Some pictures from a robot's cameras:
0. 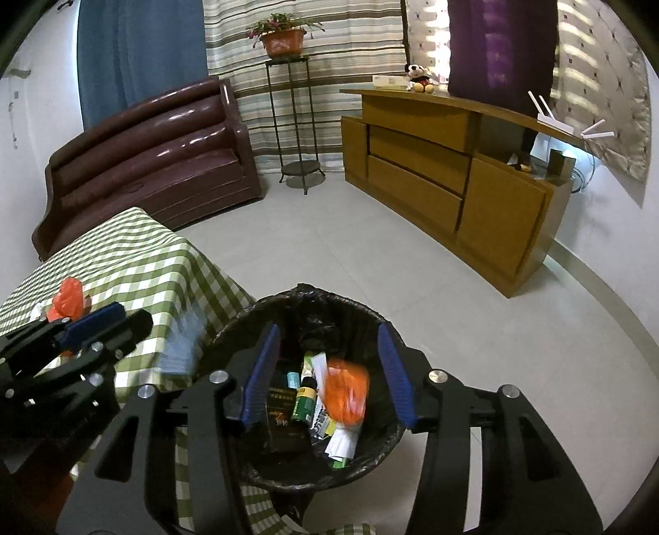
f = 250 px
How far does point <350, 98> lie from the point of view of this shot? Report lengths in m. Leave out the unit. 1.53
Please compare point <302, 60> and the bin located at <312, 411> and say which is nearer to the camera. bin located at <312, 411>
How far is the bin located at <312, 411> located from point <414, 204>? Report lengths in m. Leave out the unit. 1.15
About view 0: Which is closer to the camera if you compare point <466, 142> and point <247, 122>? point <466, 142>
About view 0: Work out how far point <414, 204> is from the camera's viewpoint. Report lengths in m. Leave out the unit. 1.21
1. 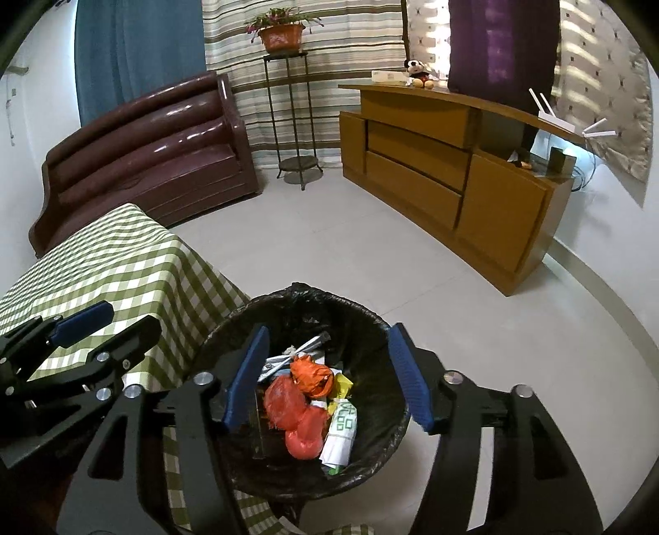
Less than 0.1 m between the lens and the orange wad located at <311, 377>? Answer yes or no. No.
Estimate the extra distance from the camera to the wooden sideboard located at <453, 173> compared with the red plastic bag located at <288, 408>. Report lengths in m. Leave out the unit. 0.67
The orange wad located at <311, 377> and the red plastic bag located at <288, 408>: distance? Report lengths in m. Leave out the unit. 0.05
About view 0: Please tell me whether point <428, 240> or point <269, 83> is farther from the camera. point <269, 83>
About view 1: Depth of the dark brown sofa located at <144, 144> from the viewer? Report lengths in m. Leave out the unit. 1.44
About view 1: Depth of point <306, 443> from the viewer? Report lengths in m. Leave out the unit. 0.21
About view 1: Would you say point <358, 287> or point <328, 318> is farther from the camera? point <358, 287>
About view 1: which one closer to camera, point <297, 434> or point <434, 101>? point <297, 434>
